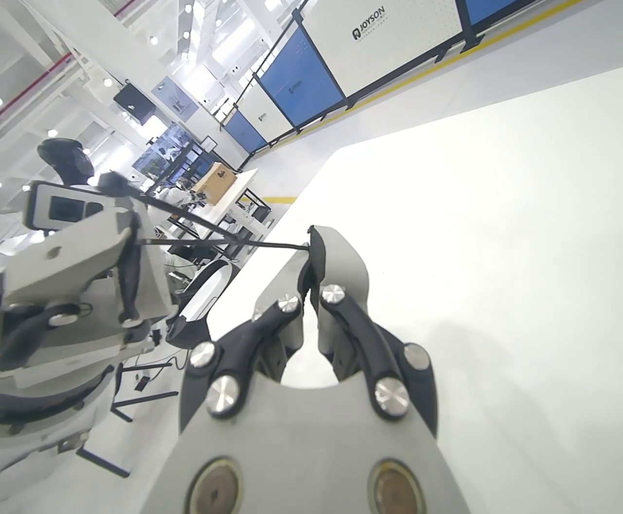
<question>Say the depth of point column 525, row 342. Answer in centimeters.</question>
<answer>17 centimeters</answer>
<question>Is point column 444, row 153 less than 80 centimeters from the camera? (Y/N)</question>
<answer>Y</answer>
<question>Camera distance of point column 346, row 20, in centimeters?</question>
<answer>201 centimeters</answer>
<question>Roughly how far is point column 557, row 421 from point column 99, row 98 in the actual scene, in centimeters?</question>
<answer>626 centimeters</answer>
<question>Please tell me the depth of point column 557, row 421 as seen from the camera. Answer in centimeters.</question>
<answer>14 centimeters</answer>
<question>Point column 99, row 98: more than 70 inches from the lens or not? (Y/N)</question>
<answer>Y</answer>
